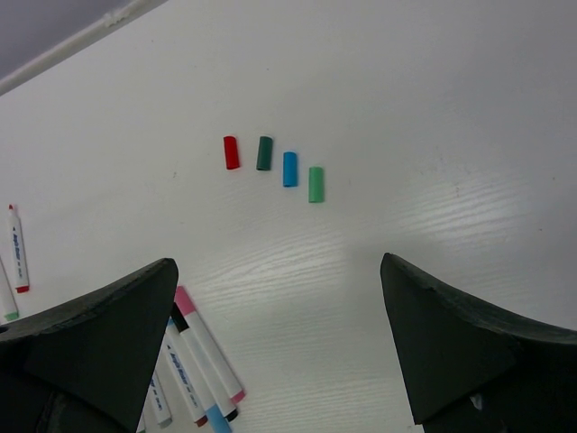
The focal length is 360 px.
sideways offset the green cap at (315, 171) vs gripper 2.8 cm to the right
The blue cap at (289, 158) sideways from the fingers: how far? 0.6 cm to the right
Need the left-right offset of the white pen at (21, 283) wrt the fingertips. 31.8 cm to the left
